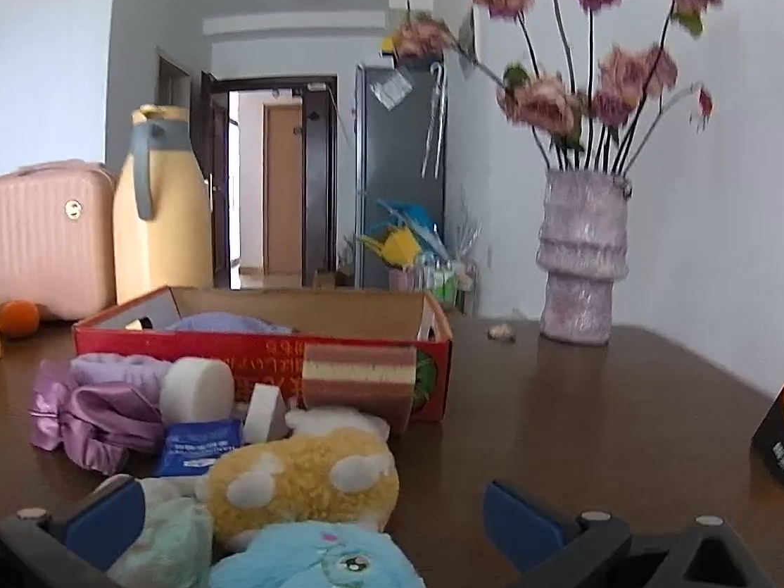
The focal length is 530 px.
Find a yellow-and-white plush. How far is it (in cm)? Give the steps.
Position in the image: (336, 472)
Endpoints: (197, 490), (394, 462)
Size in pixels = √((394 - 197)² + (490 - 462)²) = 199 px
True size ≈ 9.9 cm
Distance = focal length · true size / size in pixels = 530 · 9.9 / 199 = 26.4 cm
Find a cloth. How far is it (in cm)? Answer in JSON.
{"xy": [101, 421], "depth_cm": 33.7}
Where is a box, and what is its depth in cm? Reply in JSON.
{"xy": [324, 316], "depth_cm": 63.7}
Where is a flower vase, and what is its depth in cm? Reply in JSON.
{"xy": [582, 253], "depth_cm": 63.3}
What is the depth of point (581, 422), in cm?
42.0
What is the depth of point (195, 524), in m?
0.223
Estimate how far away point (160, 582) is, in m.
0.201
